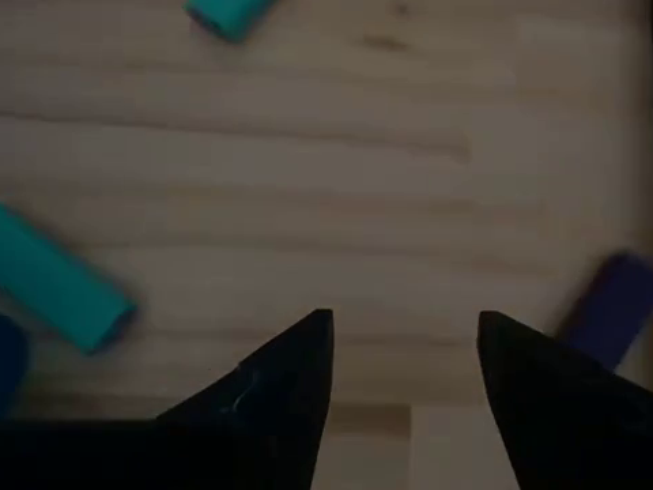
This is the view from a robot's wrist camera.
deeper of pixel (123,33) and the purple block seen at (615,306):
pixel (123,33)
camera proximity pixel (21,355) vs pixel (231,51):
pixel (21,355)
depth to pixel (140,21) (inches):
8.7
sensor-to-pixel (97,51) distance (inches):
8.6
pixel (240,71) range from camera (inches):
8.4
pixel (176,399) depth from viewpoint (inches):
7.7
